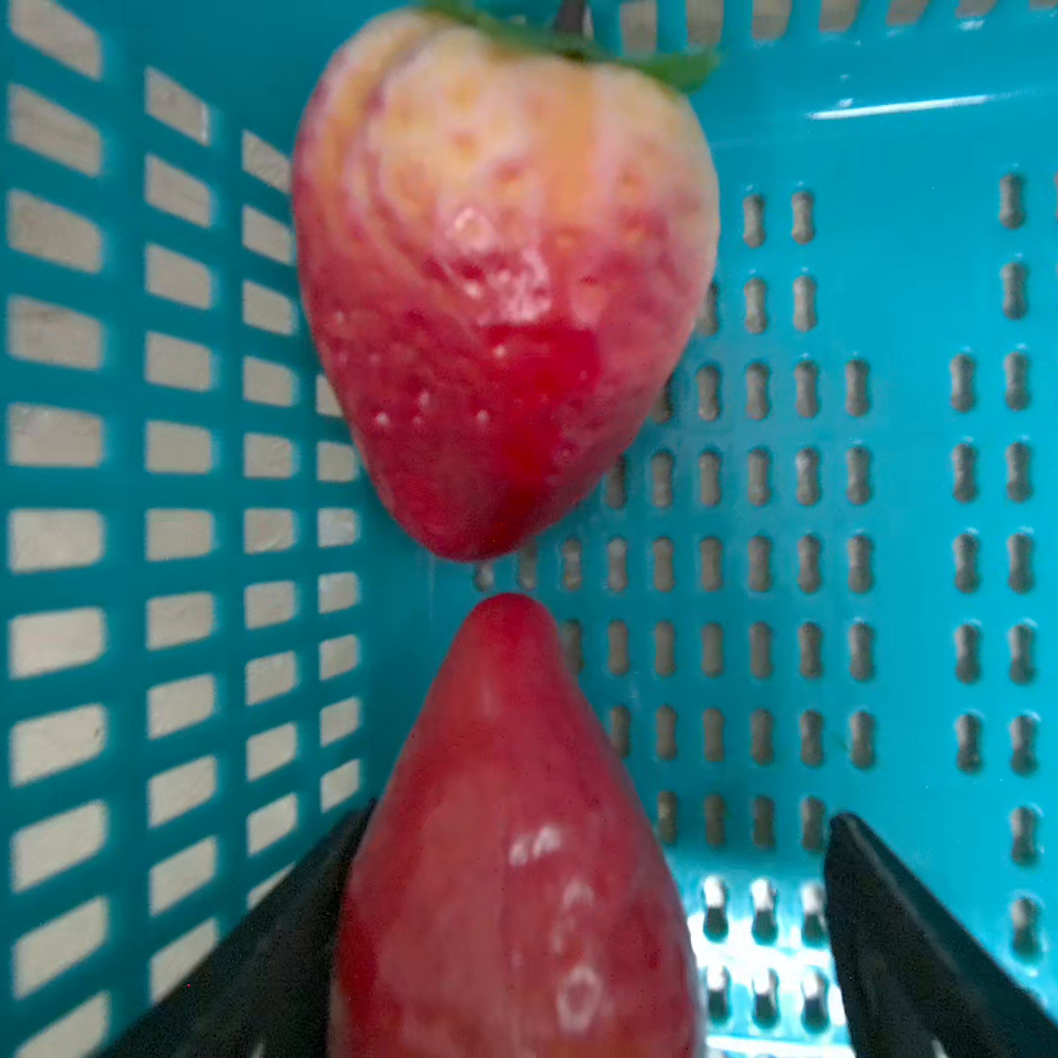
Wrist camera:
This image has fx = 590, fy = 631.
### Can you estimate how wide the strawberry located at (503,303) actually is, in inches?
2.1 inches.

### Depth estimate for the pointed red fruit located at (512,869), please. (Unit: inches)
2.7 inches.

